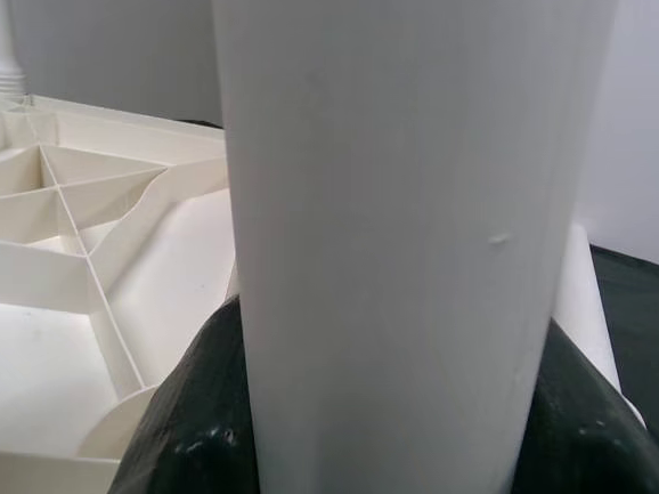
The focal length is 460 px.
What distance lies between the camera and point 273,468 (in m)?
0.061

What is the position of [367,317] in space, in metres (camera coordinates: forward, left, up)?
(0.052, -0.004, -0.008)

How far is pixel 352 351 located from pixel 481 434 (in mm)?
19

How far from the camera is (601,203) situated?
0.410 meters

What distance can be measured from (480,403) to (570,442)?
1.1cm

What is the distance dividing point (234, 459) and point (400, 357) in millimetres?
24

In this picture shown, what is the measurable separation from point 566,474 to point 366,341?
0.029 meters

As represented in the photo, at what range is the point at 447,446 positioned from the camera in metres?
0.055

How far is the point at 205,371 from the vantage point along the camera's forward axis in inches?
2.42

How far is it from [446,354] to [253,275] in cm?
2.5

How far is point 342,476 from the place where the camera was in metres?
0.058

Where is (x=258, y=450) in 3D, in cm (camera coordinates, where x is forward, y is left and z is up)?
(6.1, 1.0, -2.7)

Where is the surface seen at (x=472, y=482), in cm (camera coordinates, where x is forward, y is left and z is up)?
(5.7, -1.8, -2.9)

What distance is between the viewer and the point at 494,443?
5.6 centimetres

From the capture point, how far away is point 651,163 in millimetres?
387

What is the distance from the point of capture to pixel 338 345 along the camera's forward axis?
5.3 centimetres

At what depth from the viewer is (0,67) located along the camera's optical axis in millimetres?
419
